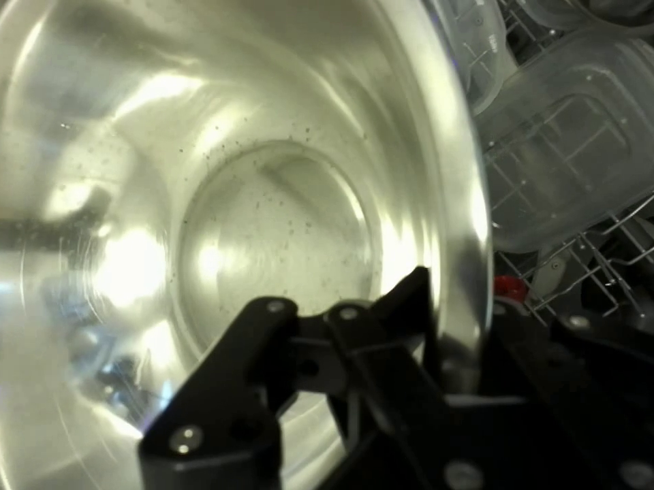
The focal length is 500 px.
The picture puts the point at column 296, row 219 at a depth of 222 millimeters.
The camera sees the point at column 101, row 436 at a depth of 233 millimeters.
Measured from the camera, the point at column 116, row 205 is 247 millimeters away.
The segment joining the point at column 296, row 219 and the point at column 237, row 180 has a length of 36 millimeters.
The point at column 247, row 148 appears at a camera distance of 230 millimeters.
The camera sees the point at column 176, row 287 at a depth of 251 millimeters.
